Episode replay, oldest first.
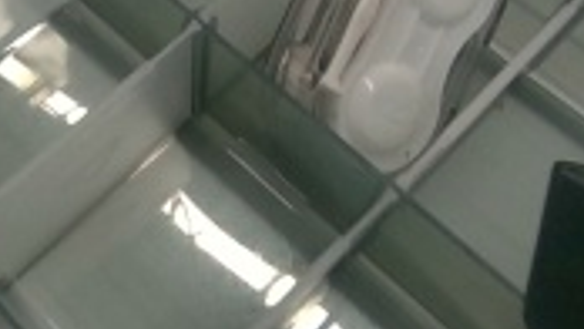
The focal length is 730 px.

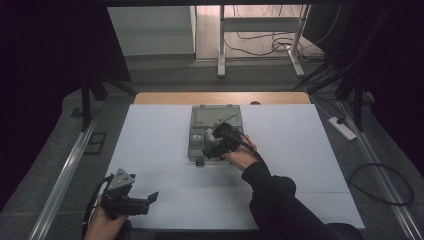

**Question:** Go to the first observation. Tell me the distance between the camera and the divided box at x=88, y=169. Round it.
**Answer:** Around 15 cm.

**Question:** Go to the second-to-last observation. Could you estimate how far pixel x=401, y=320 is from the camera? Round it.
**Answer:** 17 cm, roughly.

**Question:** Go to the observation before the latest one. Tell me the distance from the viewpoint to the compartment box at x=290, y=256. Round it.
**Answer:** Maybe 17 cm.

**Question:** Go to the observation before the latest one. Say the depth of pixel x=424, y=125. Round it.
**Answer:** The depth is 16 cm.

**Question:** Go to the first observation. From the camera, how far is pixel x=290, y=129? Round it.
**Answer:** Roughly 15 cm.

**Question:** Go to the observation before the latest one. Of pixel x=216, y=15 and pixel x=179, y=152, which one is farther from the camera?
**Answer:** Looks like pixel x=179, y=152.

